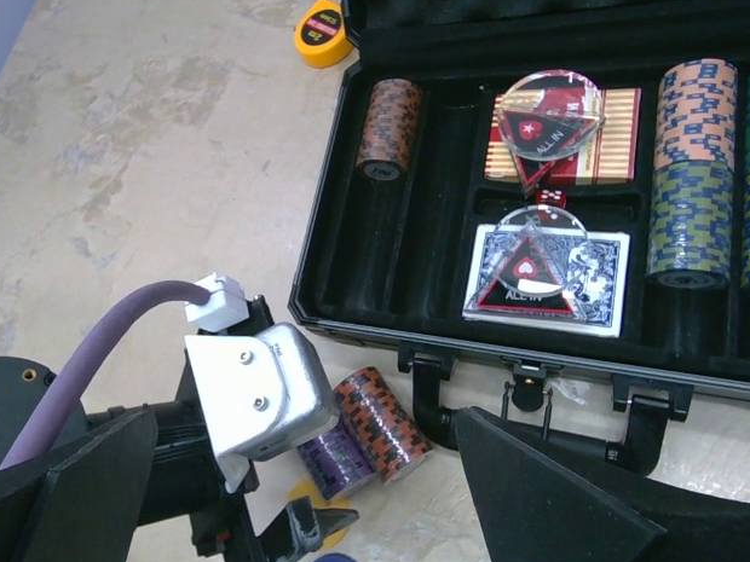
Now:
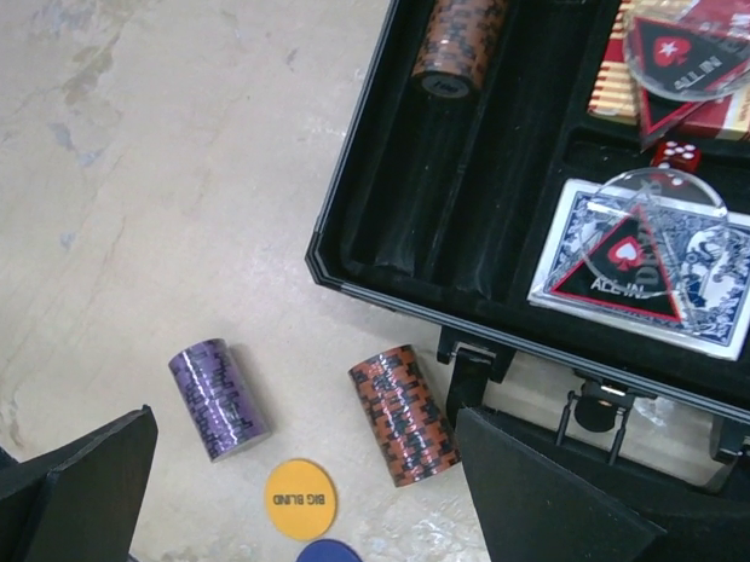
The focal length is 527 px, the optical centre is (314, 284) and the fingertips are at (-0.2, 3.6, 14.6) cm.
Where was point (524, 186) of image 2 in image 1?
[450, 236]
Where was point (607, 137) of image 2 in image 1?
[501, 192]
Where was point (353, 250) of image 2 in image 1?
[325, 297]
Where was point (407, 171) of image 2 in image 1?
[361, 236]
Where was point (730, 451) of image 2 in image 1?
[622, 401]
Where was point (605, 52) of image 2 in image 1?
[489, 136]
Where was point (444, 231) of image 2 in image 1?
[393, 274]
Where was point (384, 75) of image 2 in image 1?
[335, 169]
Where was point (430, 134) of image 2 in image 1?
[376, 208]
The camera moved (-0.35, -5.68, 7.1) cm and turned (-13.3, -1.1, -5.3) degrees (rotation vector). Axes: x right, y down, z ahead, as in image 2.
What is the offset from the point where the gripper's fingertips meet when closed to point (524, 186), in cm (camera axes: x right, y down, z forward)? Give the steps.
Match in image 1: (450, 236)
Lens distortion: small
Corrected for the turn = (450, 236) rotated by (13.3, 1.1, 5.3) degrees = (478, 122)
Shift in y = 122 - 186 = -64 px
Pixels from centre = 122 - 284 = -162 px
Depth = (focal length × move down - pixels from centre × move ahead) / shift = (527 × (-5.68) - (-162) × 7.1) / (-64) = (-2993.36 - (-1150.2)) / (-64) = -1843.16 / (-64) = 28.8 cm
Right of the camera = (x - centre x) × depth / focal length = (524 - 314) × 28.8 / 527 = 11.5 cm
Down from the camera = (y - centre y) × depth / focal length = (186 - 284) × 28.8 / 527 = -5.4 cm
From the fingertips = (right, down, depth) - fingertips = (11.5, -5.4, 28.8) - (-0.2, 3.6, 14.6) = (11.7, -9.0, 14.2) cm
If I closed now, would that point be between the fingertips? no
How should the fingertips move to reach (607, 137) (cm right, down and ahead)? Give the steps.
Match in image 1: (501, 192)
Lens distortion: small
Corrected for the turn = (501, 192) rotated by (13.3, 1.1, 5.3) degrees = (540, 77)
Shift in x = 540 - 607 = -67 px
Pixels from centre = 540 - 314 = 226 px
Depth = (focal length × move right - pixels from centre × move ahead) / shift = (527 × (-0.35) - 226 × 7.1) / (-67) = (-184.45 - 1604.6) / (-67) = -1789.05 / (-67) = 26.7 cm
Right of the camera ≈ 15.1 cm
Down from the camera ≈ -7.5 cm
From the fingertips = (right, down, depth) - fingertips = (15.1, -7.5, 26.7) - (-0.2, 3.6, 14.6) = (15.3, -11.1, 12.1) cm
If I closed now, would that point be between the fingertips? no
